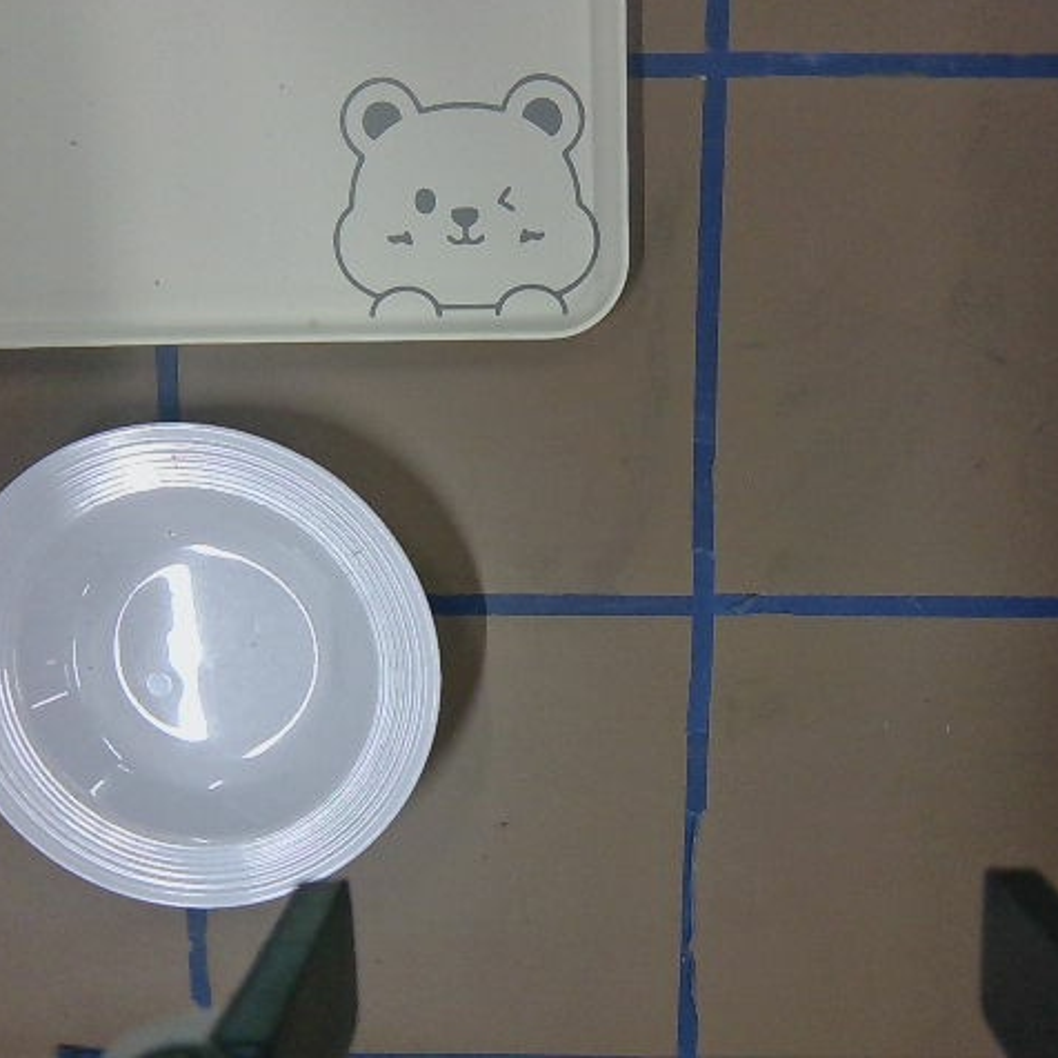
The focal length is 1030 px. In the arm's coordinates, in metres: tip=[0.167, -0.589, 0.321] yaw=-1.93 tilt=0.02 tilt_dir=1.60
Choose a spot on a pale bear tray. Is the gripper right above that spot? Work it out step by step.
Pale bear tray: pixel (107, 167)
Going straight down, the gripper lands at: (626, 579)
Error right in the picture ≈ -0.224 m
Error up in the picture ≈ 0.189 m
Picture right, in the arm's axes = (cos(yaw), sin(yaw)) = (cos(-1.93), sin(-1.93)) = (-0.352, -0.936)
Picture up, in the arm's axes = (-sin(yaw), cos(yaw)) = (0.936, -0.352)
Move = error right * picture right + error up * picture up = -0.224 * (-0.352, -0.936) + 0.189 * (0.936, -0.352) = (0.256, 0.143) m
Target = tip + move = (0.167, -0.589) + (0.256, 0.143) = (0.423, -0.446) m
Length of the move = sqrt(0.256^2 + 0.143^2) = 0.293 m
Lined up (within 0.02 m)? 0.293 >= 0.02, so no
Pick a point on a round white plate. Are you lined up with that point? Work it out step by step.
Round white plate: pixel (192, 679)
Going straight down, the gripper lands at: (626, 579)
Error right in the picture ≈ -0.206 m
Error up in the picture ≈ -0.043 m
Picture right, in the arm's axes = (cos(yaw), sin(yaw)) = (cos(-1.93), sin(-1.93)) = (-0.352, -0.936)
Picture up, in the arm's axes = (-sin(yaw), cos(yaw)) = (0.936, -0.352)
Move = error right * picture right + error up * picture up = -0.206 * (-0.352, -0.936) + (-0.043) * (0.936, -0.352) = (0.032, 0.208) m
Target = tip + move = (0.167, -0.589) + (0.032, 0.208) = (0.199, -0.381) m
Length of the move = sqrt(0.032^2 + 0.208^2) = 0.210 m
Lined up (within 0.02 m)? 0.210 >= 0.02, so no
